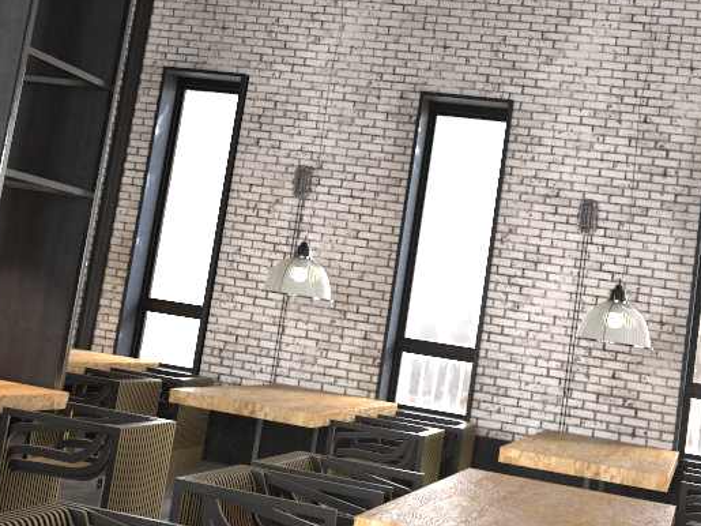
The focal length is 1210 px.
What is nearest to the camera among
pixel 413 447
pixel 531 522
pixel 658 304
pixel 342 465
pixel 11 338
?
pixel 531 522

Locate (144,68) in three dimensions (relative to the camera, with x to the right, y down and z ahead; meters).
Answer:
(-1.88, -1.78, 11.00)

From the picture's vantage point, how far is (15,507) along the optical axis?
624cm

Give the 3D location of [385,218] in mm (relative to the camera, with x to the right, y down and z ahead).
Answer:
(301, -377, 10223)

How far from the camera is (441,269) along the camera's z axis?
10.4 m

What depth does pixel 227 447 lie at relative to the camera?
10429 millimetres

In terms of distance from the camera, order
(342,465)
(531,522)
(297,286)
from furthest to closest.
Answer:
(297,286) > (342,465) > (531,522)

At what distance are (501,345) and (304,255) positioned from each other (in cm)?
200

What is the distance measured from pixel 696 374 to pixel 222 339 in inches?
156

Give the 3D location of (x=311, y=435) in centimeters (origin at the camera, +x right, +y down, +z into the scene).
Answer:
(-32, 142, 1022)

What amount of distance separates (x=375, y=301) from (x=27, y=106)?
155 inches

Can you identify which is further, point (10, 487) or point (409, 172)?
point (409, 172)

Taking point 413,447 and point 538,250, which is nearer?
point 413,447

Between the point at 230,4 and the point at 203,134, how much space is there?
1.22m

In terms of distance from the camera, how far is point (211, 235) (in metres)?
11.0

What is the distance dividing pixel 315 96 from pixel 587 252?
2.73 meters

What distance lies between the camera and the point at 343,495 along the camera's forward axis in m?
5.31

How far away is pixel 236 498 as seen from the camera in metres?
4.55

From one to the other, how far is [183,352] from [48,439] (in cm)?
232

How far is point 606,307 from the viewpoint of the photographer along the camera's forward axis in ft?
26.5

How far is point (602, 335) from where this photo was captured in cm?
799

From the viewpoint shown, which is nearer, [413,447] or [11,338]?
[11,338]

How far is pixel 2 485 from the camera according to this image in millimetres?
6078
